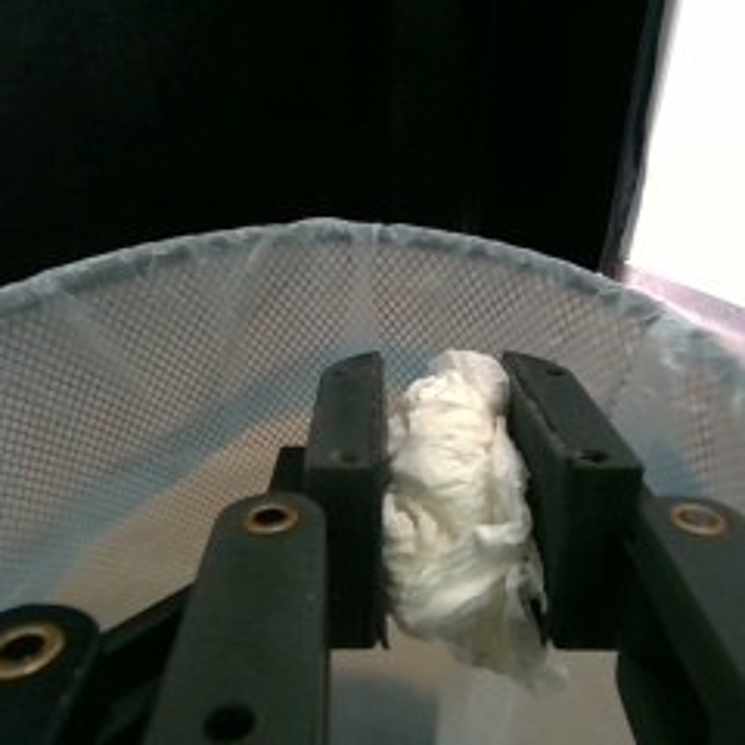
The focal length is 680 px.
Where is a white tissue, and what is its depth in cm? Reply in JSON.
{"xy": [460, 550], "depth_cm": 8.2}
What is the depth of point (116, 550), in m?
0.253
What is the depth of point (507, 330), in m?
0.226
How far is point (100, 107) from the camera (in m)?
1.087
